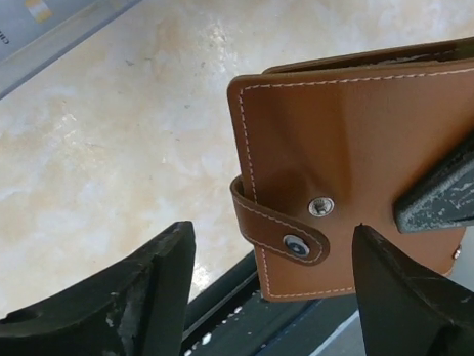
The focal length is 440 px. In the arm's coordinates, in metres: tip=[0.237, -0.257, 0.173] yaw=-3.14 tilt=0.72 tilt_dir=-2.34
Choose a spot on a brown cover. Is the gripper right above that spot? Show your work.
Brown cover: at (348, 122)
Going straight down, the gripper lands at: (270, 237)
Error right in the picture ≈ 0.015 m
Error up in the picture ≈ 0.042 m
Picture right, in the arm's axes = (cos(yaw), sin(yaw)) = (cos(-3.14), sin(-3.14)) = (-1.000, -0.002)
Picture up, in the arm's axes = (-sin(yaw), cos(yaw)) = (0.002, -1.000)
Move = error right × picture right + error up × picture up = 0.015 × (-1.000, -0.002) + 0.042 × (0.002, -1.000) = (-0.015, -0.042) m
New position = tip + move = (0.237, -0.257) + (-0.015, -0.042) = (0.222, -0.299) m
Length of the move = √((-0.015)² + (-0.042)²) = 0.045 m
Lined up (within 0.02 m)? 0.045 ≥ 0.02, so no
